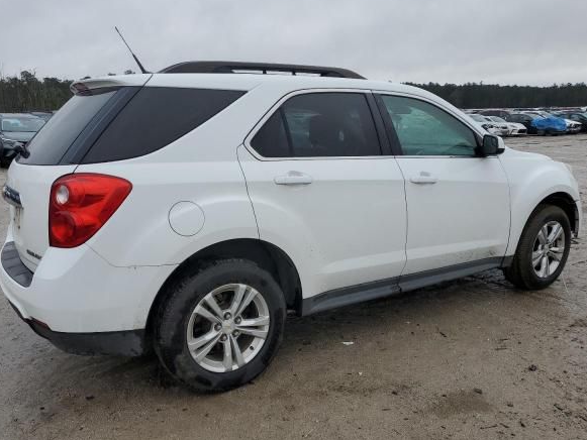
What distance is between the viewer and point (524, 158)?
459 cm

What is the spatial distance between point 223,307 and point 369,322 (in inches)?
58.9

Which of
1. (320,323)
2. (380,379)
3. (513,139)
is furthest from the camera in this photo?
(513,139)

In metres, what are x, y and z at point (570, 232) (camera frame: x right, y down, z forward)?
(2.50, 0.11, 4.98)

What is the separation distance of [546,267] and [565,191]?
2.26 feet

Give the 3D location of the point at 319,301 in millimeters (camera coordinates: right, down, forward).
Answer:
(167, 517, 3497)

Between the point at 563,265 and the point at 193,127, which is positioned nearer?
the point at 193,127

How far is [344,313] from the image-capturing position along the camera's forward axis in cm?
445

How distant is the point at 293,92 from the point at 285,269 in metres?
1.10

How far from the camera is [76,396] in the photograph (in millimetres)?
3205

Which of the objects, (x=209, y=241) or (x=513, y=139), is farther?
(x=513, y=139)

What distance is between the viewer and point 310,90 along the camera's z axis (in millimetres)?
3522

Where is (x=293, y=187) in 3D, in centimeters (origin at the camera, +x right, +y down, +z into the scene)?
(0, -19, 324)

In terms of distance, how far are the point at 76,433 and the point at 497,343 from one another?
2736mm

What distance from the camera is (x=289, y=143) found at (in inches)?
131

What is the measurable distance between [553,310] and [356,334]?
1678 mm

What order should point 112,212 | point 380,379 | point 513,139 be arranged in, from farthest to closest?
point 513,139 > point 380,379 > point 112,212

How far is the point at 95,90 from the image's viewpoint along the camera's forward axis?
3.22m

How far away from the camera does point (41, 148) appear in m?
3.19

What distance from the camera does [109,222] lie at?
2723 mm

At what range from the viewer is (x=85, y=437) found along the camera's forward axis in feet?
9.18

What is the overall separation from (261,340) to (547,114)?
1487 inches

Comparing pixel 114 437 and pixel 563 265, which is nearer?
pixel 114 437
